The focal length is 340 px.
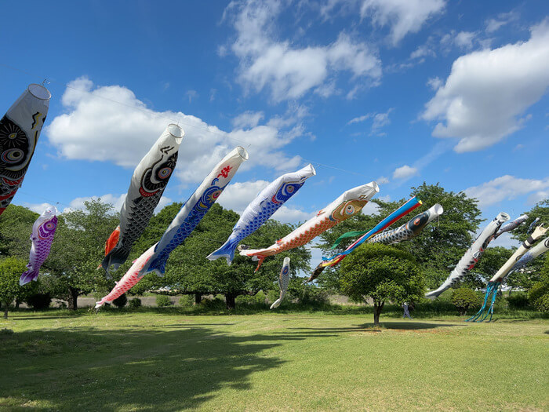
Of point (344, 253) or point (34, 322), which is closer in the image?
point (344, 253)

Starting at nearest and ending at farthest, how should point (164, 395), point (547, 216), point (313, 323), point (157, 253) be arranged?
1. point (164, 395)
2. point (157, 253)
3. point (313, 323)
4. point (547, 216)

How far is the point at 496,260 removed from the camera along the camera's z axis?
894 inches

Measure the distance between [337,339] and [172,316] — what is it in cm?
1463

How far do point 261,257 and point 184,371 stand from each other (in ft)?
16.7

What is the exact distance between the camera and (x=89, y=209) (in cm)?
2877

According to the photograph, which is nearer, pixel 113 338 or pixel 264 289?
pixel 113 338

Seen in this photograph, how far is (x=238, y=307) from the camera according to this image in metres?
28.0

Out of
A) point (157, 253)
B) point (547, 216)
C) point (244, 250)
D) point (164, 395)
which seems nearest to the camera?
point (164, 395)

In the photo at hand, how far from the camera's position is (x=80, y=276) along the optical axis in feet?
78.7

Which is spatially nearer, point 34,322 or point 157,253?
point 157,253

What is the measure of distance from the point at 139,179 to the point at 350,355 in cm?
701

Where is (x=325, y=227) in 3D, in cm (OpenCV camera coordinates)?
(169, 73, 1144)

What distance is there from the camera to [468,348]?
987 cm

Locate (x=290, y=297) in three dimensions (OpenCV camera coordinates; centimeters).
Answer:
(122, 690, 2595)

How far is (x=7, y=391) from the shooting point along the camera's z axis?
20.2 ft

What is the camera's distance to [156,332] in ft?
49.5

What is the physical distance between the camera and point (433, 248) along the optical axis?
24406 mm

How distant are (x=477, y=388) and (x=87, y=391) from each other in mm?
7037

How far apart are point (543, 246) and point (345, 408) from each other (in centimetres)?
1519

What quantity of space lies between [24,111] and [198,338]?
950cm

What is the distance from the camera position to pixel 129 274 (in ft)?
38.6

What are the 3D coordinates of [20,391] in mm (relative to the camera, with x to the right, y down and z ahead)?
(-4535, 3322, 6117)
